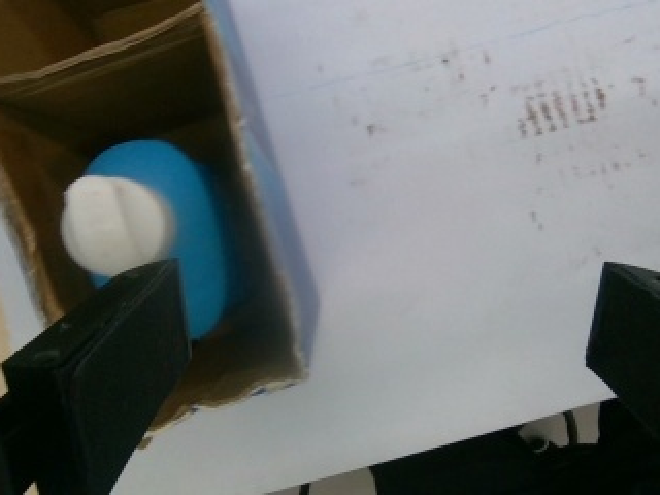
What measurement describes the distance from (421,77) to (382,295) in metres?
0.17

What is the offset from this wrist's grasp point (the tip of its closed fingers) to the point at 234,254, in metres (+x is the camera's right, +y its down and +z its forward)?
(-0.055, -0.004, 0.084)

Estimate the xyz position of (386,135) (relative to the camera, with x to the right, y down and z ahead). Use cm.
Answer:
(4.3, -8.5, 33.8)

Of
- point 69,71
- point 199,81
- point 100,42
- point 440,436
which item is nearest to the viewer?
point 69,71

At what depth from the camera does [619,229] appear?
34.8 cm

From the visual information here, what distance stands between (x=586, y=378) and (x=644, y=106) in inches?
8.70

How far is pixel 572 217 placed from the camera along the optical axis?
0.35 metres

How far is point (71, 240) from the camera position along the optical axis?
0.14 meters

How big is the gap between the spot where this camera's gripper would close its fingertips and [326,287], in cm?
23.6

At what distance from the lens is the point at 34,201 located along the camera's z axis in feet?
0.63

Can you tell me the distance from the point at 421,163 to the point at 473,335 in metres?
0.14

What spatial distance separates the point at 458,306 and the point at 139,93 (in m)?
0.26

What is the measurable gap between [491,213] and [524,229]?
30mm

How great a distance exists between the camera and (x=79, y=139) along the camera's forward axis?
245mm

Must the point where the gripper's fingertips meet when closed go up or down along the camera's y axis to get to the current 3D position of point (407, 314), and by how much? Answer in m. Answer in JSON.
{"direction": "down", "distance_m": 0.045}

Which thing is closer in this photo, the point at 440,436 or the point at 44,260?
the point at 44,260

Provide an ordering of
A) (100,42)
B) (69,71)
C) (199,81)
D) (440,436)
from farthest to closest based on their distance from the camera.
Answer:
(440,436), (100,42), (199,81), (69,71)

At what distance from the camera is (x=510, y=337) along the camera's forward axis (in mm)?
353

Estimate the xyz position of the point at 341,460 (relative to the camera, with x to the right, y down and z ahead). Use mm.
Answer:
(9, 173, 361)

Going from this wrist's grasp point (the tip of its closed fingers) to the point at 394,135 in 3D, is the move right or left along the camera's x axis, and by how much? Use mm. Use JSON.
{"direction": "right", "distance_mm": 37}

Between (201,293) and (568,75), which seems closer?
(201,293)

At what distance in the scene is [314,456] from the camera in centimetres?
36.0

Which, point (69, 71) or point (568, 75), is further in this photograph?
point (568, 75)

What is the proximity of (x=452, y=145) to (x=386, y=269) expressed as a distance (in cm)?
10.7

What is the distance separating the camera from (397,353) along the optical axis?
1.158 ft

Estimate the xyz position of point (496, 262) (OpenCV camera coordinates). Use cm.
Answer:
(13.1, 1.2, 34.8)

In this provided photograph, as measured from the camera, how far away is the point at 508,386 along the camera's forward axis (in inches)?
14.02
